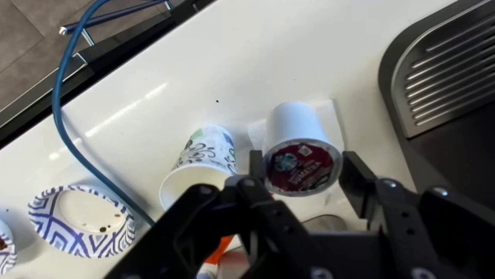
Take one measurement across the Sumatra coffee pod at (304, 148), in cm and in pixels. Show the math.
Real size: about 4.0 cm
Edges: (263, 150), (336, 147)
Apparent size = sqrt((336 - 263)^2 + (150 - 147)^2) = 73 px
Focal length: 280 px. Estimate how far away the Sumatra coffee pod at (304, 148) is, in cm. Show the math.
Distance = focal length * real size / apparent size = 280 * 4.0 / 73 = 15.3 cm
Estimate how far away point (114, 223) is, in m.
0.467
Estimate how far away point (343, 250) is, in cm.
8.9
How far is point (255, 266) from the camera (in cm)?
8.4
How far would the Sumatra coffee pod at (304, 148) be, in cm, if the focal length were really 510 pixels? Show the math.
Distance = focal length * real size / apparent size = 510 * 4.0 / 73 = 27.9 cm
